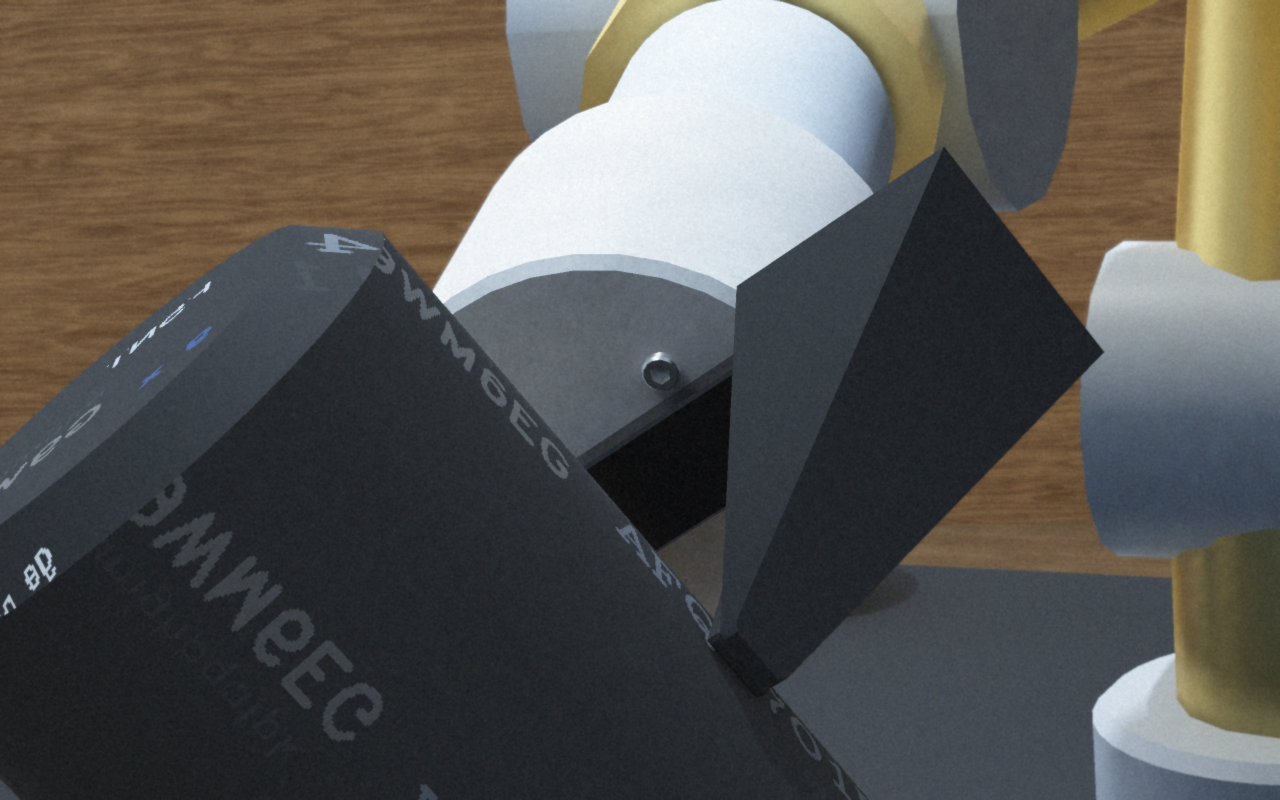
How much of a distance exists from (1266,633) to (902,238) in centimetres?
40.2

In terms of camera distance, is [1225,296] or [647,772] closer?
[647,772]

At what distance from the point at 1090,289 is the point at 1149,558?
1.379 feet

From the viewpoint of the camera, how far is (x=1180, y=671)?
71.4cm

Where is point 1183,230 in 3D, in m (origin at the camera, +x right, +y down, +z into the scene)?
(0.141, -0.044, 0.699)

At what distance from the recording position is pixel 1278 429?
66.0 cm

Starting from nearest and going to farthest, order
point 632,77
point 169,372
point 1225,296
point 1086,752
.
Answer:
point 169,372 → point 632,77 → point 1225,296 → point 1086,752

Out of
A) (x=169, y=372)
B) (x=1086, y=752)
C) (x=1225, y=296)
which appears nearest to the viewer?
(x=169, y=372)

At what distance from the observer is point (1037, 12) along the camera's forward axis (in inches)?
20.74

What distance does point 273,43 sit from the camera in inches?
166.19

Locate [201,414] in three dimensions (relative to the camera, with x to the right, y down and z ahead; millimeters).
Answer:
(-40, 1, 247)

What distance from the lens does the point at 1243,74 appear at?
686 mm

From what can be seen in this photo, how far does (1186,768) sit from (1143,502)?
0.068 m

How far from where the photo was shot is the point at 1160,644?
87.8 centimetres

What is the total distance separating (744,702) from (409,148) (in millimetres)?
3974

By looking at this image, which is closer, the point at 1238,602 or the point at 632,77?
the point at 632,77

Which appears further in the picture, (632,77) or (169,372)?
(632,77)

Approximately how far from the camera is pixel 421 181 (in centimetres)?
421.9

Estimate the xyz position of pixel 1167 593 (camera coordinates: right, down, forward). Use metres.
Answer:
(0.183, 0.067, 0.932)

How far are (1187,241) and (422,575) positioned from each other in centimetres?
47.5

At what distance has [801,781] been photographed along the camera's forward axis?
0.912 feet

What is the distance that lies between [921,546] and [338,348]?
150.96 inches

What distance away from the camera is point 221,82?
4255mm
